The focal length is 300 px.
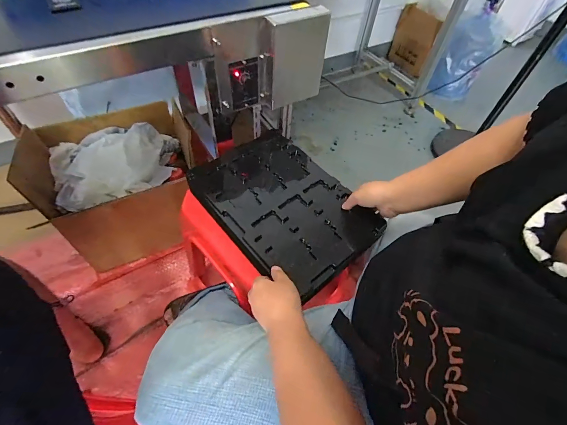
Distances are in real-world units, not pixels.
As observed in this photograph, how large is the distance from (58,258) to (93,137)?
1.505 feet

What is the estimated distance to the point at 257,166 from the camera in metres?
0.611

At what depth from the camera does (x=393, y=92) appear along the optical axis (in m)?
1.715

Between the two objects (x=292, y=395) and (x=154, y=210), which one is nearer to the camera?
(x=292, y=395)

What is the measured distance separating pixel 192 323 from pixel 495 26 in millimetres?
1850

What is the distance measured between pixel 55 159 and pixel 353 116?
1.292m

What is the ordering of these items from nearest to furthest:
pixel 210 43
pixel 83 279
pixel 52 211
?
pixel 210 43
pixel 52 211
pixel 83 279

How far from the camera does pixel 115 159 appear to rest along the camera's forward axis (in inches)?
32.60

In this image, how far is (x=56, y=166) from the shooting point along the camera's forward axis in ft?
2.791

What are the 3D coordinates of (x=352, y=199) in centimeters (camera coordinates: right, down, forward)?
(12.2, -2.3, 51.7)

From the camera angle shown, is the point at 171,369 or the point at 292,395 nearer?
the point at 292,395

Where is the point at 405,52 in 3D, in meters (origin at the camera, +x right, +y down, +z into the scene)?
(0.771, -1.005, 1.846)

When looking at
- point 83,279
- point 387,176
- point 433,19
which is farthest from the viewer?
point 433,19

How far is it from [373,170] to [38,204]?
124.9cm

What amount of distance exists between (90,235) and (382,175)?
118.5 cm

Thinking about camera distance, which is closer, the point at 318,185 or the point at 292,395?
the point at 292,395

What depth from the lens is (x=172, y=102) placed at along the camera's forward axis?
2.995ft

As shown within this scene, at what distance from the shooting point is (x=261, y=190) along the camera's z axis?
57.0 cm

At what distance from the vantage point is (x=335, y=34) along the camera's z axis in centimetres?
173.5

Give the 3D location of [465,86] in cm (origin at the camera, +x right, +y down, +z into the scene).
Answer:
(103.9, -72.0, 166.6)

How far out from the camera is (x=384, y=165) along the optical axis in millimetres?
1436

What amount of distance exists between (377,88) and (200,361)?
5.657 feet

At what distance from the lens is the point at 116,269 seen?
94.8 cm
